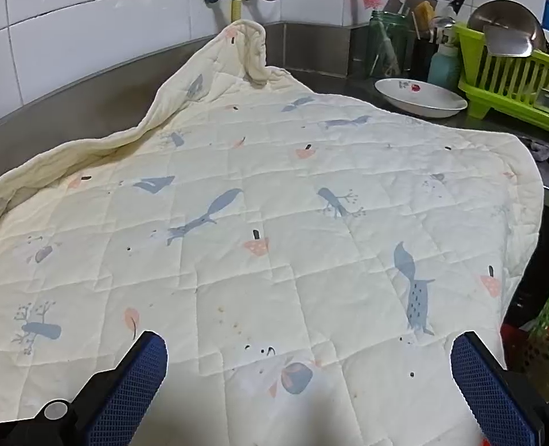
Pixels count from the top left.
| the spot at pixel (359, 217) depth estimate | 13 in |
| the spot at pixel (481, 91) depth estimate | 22 in |
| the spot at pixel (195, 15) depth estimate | 21 in |
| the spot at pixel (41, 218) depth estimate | 13 in |
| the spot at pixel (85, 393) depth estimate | 3 in |
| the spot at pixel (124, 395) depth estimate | 3 in |
